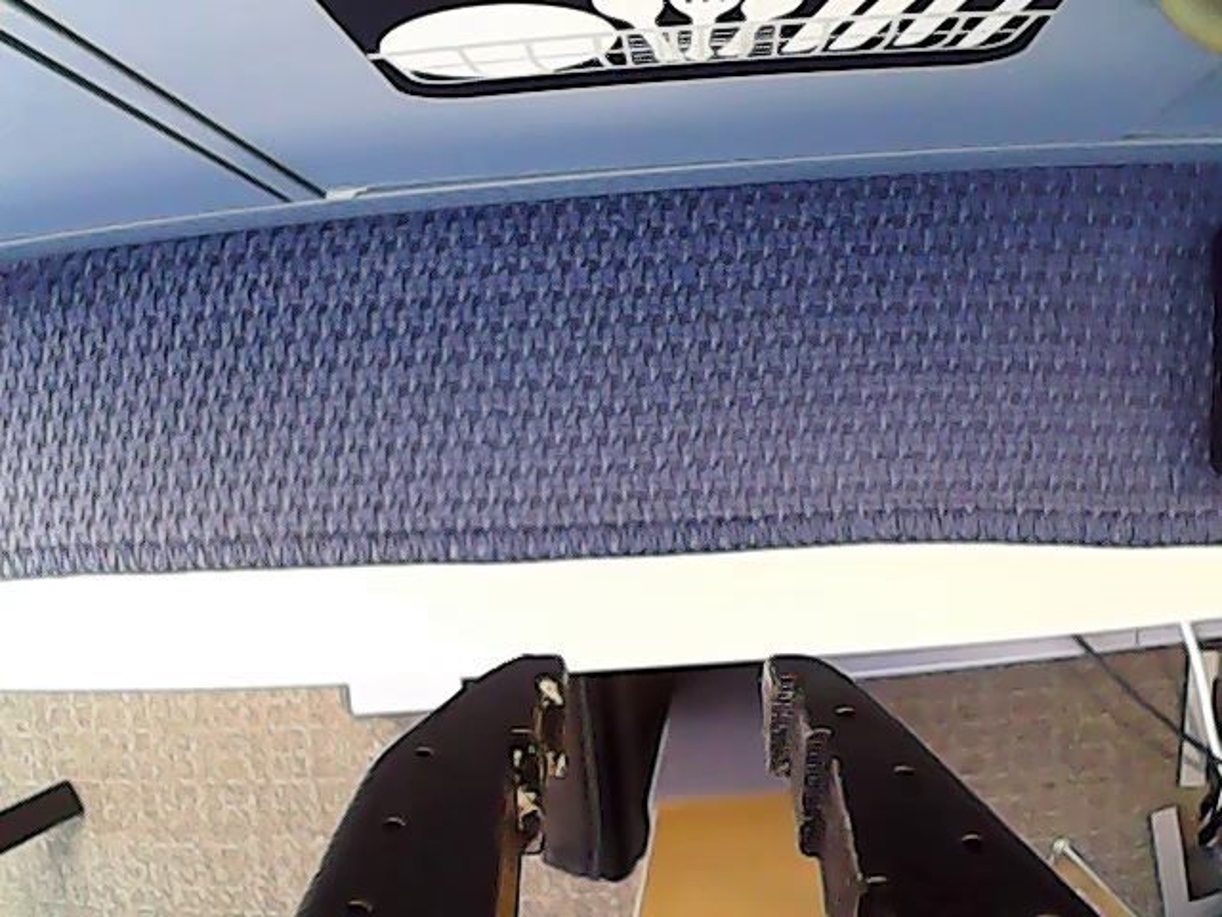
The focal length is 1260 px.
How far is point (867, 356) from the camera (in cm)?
27.3
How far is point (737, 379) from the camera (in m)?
0.28
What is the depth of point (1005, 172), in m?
0.27
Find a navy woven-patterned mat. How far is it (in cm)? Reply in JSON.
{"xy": [611, 365], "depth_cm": 27.6}
